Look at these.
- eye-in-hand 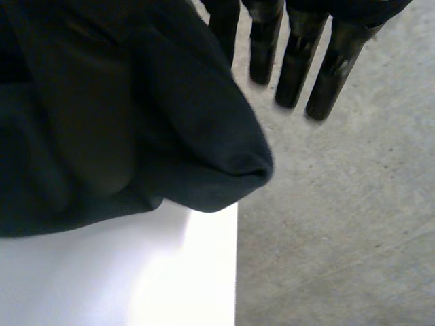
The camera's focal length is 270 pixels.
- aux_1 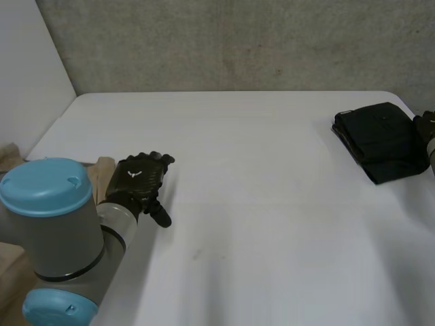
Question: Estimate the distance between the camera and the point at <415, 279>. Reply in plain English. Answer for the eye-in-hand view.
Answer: It's about 71.5 centimetres away.

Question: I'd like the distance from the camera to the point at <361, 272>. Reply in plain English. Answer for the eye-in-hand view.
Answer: 71.9 centimetres.

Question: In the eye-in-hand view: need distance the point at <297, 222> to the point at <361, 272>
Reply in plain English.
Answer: About 25.8 centimetres apart.

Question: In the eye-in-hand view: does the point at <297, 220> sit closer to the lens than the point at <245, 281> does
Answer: yep

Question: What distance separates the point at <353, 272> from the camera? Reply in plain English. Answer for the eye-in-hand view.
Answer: Looks like 72.4 centimetres.

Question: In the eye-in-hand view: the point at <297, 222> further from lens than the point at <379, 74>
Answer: yep

